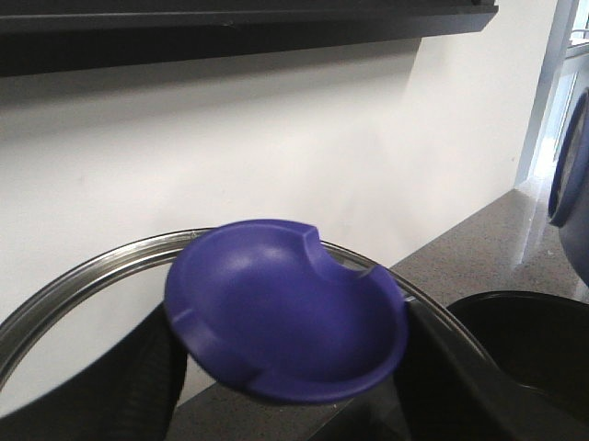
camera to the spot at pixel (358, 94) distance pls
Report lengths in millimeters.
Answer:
435
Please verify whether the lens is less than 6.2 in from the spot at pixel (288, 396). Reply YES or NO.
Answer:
YES
